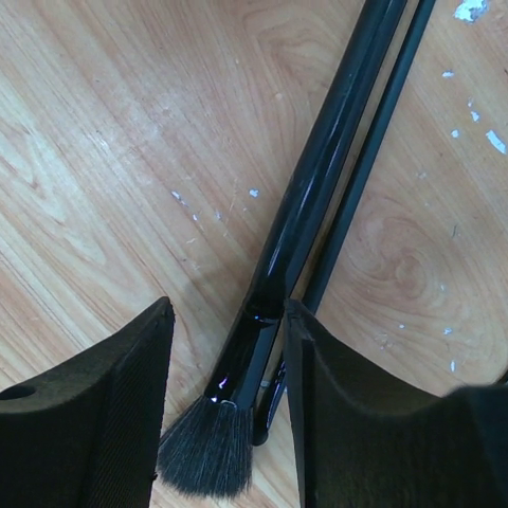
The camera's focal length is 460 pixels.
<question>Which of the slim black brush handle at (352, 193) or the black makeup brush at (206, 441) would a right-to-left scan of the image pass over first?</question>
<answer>The slim black brush handle</answer>
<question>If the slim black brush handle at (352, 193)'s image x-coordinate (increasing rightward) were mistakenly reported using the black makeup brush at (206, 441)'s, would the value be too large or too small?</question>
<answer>Too small</answer>
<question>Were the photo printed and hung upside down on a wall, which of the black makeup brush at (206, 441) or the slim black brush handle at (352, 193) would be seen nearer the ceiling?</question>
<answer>The black makeup brush</answer>
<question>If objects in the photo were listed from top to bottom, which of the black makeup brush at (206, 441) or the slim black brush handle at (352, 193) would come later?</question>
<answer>The black makeup brush</answer>
